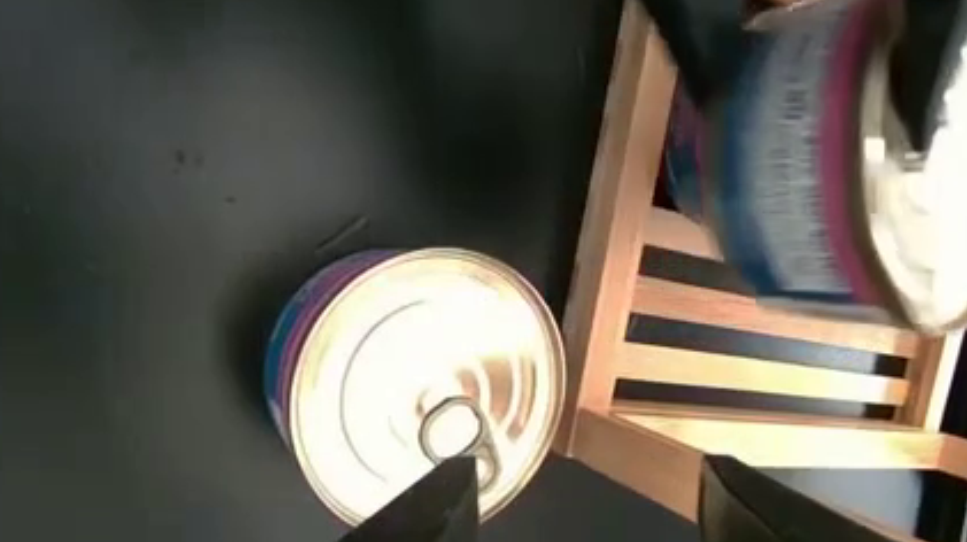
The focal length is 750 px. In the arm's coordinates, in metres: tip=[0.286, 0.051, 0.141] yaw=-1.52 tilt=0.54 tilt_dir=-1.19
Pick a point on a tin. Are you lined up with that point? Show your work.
Tin: pixel (412, 370)
Going straight down, the gripper lands at: (351, 367)
Error right in the picture ≈ 0.017 m
Error up in the picture ≈ -0.003 m
Picture right, in the arm's axes = (cos(yaw), sin(yaw)) = (cos(-1.52), sin(-1.52)) = (0.051, -0.999)
Picture up, in the arm's axes = (-sin(yaw), cos(yaw)) = (0.999, 0.051)
Move = error right × picture right + error up × picture up = 0.017 × (0.051, -0.999) + (-0.003) × (0.999, 0.051) = (-0.002, -0.017) m
New position = tip + move = (0.286, 0.051) + (-0.002, -0.017) = (0.284, 0.034) m
Distance to move = √((-0.002)² + (-0.017)²) = 0.017 m
Lined up (within 0.02 m)? 0.017 < 0.02, so yes
